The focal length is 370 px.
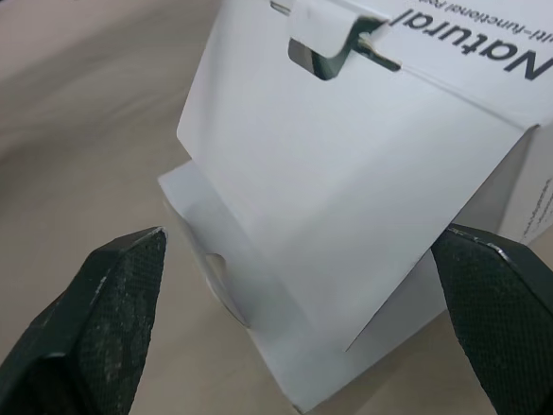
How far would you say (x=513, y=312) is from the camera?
6.7cm

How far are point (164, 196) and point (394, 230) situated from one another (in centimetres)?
15.4

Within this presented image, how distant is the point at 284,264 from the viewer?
128 mm

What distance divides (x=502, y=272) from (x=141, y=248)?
0.073 meters

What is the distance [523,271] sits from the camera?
0.219 ft

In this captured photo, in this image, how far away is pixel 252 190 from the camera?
148 millimetres

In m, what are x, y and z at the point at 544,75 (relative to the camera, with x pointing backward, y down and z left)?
(-0.091, -0.032, -0.066)

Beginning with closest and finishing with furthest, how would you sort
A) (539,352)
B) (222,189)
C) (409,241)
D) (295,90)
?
(539,352) < (409,241) < (295,90) < (222,189)

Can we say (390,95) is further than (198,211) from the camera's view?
No

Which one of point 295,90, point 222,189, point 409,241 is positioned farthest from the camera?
point 222,189

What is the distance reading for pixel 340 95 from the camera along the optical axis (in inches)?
4.68

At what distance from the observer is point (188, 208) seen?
207mm

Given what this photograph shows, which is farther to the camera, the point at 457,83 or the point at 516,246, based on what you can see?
the point at 457,83

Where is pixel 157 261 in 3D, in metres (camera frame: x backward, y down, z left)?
(-0.093, 0.014, 0.030)

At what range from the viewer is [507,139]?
3.37 inches

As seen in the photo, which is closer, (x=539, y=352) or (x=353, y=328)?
(x=539, y=352)

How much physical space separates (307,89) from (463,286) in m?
0.080

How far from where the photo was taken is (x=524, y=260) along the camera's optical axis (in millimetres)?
69

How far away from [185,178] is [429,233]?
0.159 meters

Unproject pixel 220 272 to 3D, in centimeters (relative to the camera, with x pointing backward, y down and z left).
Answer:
(-17.7, 3.1, 2.7)

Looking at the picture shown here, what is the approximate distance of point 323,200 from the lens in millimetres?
116

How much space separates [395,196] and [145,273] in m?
0.066
